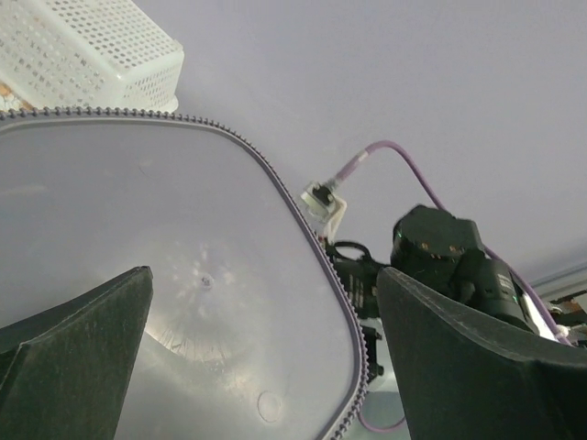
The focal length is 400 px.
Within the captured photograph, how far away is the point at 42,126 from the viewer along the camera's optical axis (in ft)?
0.583

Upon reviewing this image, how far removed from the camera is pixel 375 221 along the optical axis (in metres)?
0.777

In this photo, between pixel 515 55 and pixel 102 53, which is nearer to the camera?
pixel 102 53

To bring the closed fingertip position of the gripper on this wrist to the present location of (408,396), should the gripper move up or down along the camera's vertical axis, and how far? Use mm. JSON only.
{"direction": "down", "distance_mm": 33}

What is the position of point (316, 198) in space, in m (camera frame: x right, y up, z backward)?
(0.023, 0.022, -0.404)

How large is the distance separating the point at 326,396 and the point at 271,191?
132mm

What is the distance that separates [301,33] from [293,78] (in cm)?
7.1

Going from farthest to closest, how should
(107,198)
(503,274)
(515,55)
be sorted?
(515,55) > (503,274) > (107,198)

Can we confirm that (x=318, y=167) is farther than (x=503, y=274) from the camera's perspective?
Yes

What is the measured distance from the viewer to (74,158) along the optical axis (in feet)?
0.589

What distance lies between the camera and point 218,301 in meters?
0.192

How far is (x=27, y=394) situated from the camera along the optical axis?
7.1 cm

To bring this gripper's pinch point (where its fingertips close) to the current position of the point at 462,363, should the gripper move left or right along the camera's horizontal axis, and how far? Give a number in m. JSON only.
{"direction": "right", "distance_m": 0.048}

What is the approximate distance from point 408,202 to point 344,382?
0.563 meters

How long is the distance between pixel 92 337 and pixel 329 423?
0.142 metres

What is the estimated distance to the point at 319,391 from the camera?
0.673ft

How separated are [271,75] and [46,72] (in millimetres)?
342

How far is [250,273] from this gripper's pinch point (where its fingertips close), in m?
0.069

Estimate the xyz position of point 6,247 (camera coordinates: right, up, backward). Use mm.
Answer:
(-108, -10, -140)

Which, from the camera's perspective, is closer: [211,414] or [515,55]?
[211,414]

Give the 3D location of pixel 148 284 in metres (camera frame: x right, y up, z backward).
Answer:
(-0.054, -0.024, -0.143)

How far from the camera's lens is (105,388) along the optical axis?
10.5 centimetres

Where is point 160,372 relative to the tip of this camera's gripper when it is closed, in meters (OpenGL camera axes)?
(-0.043, -0.041, -0.006)

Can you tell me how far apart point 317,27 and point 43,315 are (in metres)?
0.624

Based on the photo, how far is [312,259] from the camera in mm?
258

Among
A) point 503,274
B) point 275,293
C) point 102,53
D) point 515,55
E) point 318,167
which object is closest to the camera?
point 275,293

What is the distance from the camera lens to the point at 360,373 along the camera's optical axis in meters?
0.231
